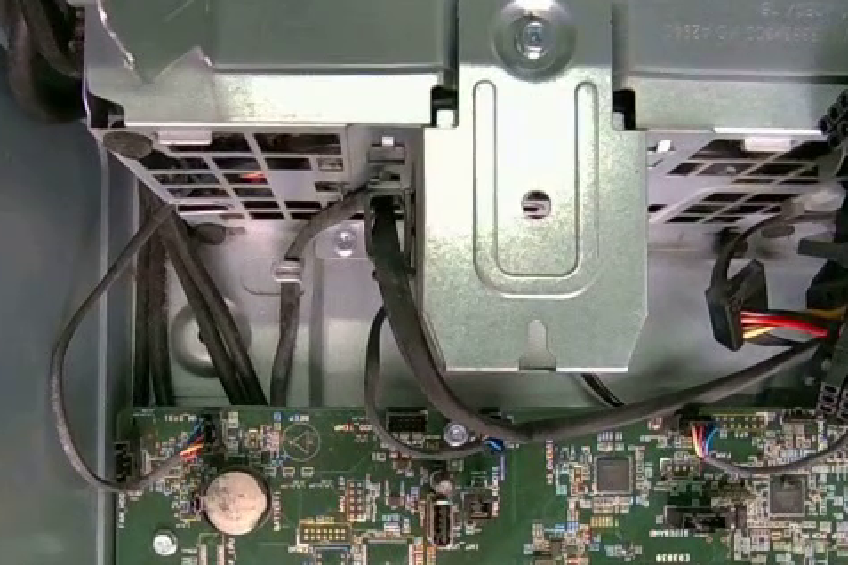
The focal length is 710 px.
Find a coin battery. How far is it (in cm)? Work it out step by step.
Pixel: (235, 498)
Edge pixels: (203, 502), (269, 502)
Size in pixels = 269 - 203 = 66 px
Physical size ~ 2.1 cm
Depth = focal length * physical size / size in pixels = 710 * 2.1 / 66 = 22.6 cm
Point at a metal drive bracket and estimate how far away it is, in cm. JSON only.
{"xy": [537, 206], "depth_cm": 15.1}
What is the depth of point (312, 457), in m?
0.23
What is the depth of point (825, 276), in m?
0.18
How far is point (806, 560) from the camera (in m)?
0.23
